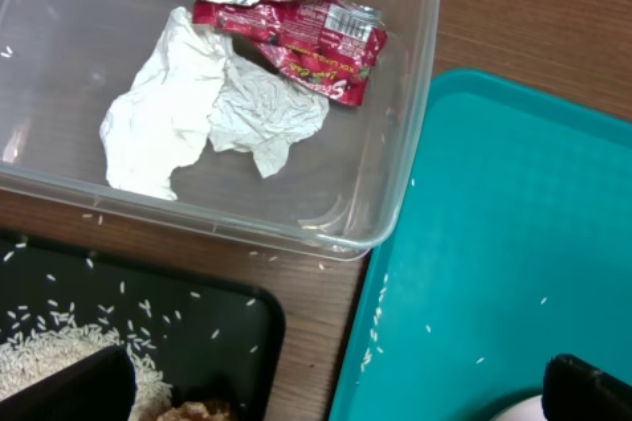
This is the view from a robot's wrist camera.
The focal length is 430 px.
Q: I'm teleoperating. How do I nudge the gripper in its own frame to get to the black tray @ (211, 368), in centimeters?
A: left 9.0, then down 15.6, then forward 15.4
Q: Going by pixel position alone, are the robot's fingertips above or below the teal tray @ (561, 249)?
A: below
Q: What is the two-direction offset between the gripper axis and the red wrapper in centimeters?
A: left 1.5, then up 5.3
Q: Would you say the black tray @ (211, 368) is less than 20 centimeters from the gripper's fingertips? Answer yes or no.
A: no
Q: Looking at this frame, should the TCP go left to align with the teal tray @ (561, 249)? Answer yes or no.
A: no
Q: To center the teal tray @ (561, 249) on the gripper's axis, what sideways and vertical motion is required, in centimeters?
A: right 18.2, then down 10.6
